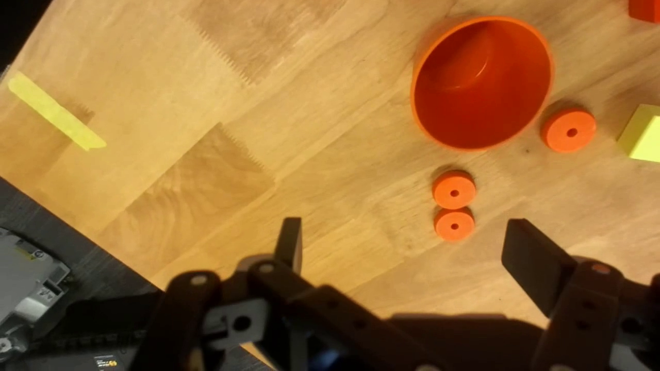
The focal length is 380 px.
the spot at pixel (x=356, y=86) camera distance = 308 millimeters.
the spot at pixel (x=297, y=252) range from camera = 131 millimeters.
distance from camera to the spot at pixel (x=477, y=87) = 284 millimeters.
